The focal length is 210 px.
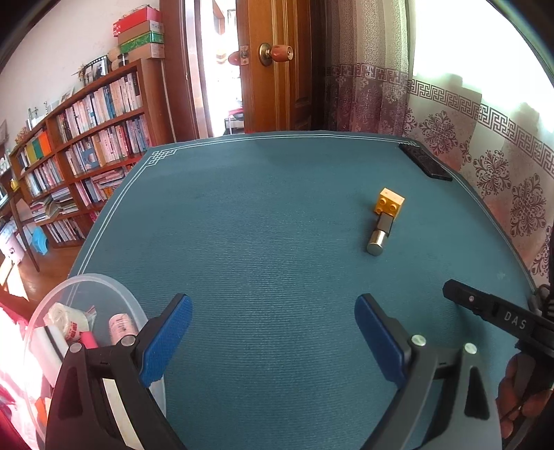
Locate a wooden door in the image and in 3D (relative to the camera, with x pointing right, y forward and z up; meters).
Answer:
[277, 66], at (0.015, 0.485, 0.509)

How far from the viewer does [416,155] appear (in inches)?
15.76

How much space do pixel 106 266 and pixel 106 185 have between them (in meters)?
1.23

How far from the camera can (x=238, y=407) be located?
11.9 cm

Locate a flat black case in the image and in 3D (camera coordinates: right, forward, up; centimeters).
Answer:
(424, 161), at (35.4, 37.9, 17.5)

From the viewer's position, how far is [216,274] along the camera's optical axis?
0.21m

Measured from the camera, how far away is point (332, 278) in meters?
0.20

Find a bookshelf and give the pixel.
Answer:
(87, 145)

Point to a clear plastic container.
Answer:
(114, 294)

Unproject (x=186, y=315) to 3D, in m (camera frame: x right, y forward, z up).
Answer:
(-0.046, 0.102, -0.042)

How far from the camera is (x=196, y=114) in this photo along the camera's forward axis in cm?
101.7

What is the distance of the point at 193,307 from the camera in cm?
18.1

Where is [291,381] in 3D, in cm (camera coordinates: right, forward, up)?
(1.4, 13.5, -11.1)

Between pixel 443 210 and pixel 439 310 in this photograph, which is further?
pixel 443 210

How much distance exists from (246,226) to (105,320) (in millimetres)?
201

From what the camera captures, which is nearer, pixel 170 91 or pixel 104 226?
pixel 104 226

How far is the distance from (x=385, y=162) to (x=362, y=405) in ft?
1.38

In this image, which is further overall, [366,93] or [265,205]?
[366,93]

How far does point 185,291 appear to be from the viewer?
0.19m

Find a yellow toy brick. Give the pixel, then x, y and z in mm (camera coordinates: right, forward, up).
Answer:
[390, 203], at (149, 238, 42)

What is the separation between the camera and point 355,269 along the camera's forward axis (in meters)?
0.20

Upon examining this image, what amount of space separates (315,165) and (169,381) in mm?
373
